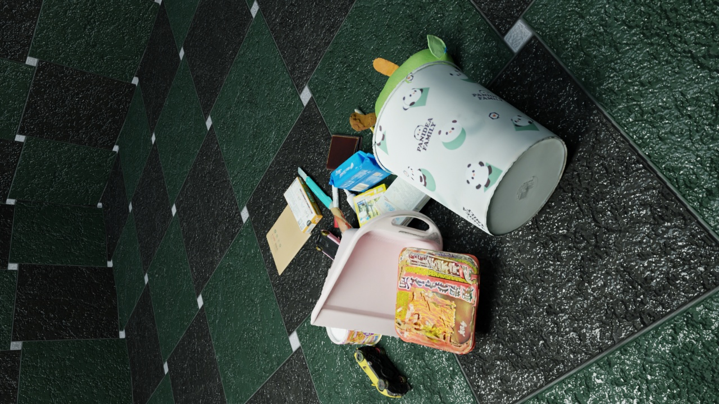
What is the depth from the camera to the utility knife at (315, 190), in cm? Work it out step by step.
Edge pixels: (297, 171), (333, 207)
Real span across the line of sight ≈ 13.8 cm
Span in the image = sqrt((333 - 297)^2 + (207 - 171)^2) = 51 px
Focal length ≈ 520 px
Depth = focal length * real span / span in the image = 520 * 13.8 / 51 = 140.7 cm
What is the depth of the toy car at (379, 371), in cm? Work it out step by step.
Edge pixels: (361, 346), (401, 397)
Real span across the line of sight ≈ 14.1 cm
Span in the image = sqrt((401 - 361)^2 + (397 - 346)^2) = 65 px
Depth = focal length * real span / span in the image = 520 * 14.1 / 65 = 112.8 cm
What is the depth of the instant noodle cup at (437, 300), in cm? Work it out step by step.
Edge pixels: (437, 250), (437, 349)
Real span across the line of sight ≈ 18.7 cm
Span in the image = 349 - 250 = 99 px
Depth = focal length * real span / span in the image = 520 * 18.7 / 99 = 98.2 cm
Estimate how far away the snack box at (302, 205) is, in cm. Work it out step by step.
Edge pixels: (292, 182), (314, 227)
Real span across the line of sight ≈ 14.0 cm
Span in the image = sqrt((314 - 292)^2 + (227 - 182)^2) = 50 px
Depth = focal length * real span / span in the image = 520 * 14.0 / 50 = 145.6 cm
